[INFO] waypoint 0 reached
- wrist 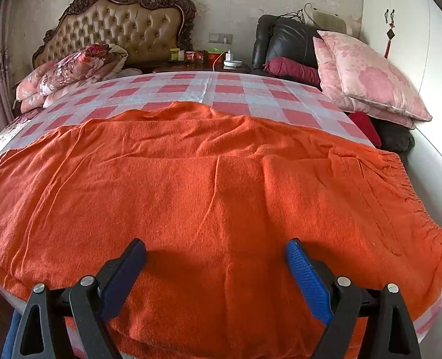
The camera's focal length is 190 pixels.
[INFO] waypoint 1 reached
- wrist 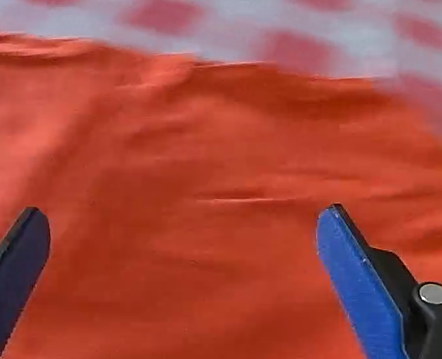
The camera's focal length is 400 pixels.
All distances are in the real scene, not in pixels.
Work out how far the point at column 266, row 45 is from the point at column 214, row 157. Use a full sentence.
A string stretched from the point at column 266, row 45 to the point at column 214, row 157 would measure 12.9 centimeters.
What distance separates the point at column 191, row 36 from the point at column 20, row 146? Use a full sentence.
The distance from the point at column 191, row 36 to the point at column 20, row 146 is 15.6 centimeters.
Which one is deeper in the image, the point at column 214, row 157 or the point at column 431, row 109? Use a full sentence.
Of the point at column 431, row 109 and the point at column 214, row 157, the one sitting further away is the point at column 431, row 109.
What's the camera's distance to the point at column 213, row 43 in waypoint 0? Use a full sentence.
Relative to the camera, the point at column 213, row 43 in waypoint 0 sits at a depth of 119.1 centimeters.
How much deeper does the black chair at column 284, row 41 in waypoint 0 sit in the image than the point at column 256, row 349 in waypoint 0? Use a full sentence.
How much farther the black chair at column 284, row 41 in waypoint 0 is than the point at column 256, row 349 in waypoint 0 from the camera: 78.8 centimeters.
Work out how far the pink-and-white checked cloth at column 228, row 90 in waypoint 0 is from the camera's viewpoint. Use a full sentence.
The estimated depth of the pink-and-white checked cloth at column 228, row 90 in waypoint 0 from the camera is 33.6 centimeters.
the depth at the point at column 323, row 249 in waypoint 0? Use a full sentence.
The point at column 323, row 249 in waypoint 0 lies at roughly 9.8 centimeters from the camera.
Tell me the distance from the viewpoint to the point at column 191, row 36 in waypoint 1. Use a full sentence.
The camera sees the point at column 191, row 36 in waypoint 1 at a depth of 28.8 centimeters.
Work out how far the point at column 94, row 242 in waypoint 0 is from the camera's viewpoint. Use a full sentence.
The distance from the camera to the point at column 94, row 242 in waypoint 0 comes out to 9.8 centimeters.
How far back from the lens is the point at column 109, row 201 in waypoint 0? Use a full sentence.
The estimated depth of the point at column 109, row 201 in waypoint 0 from the camera is 12.1 centimeters.
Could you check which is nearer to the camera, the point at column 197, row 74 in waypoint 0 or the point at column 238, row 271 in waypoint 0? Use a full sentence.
Between the point at column 197, row 74 in waypoint 0 and the point at column 238, row 271 in waypoint 0, the one more in the foreground is the point at column 238, row 271 in waypoint 0.
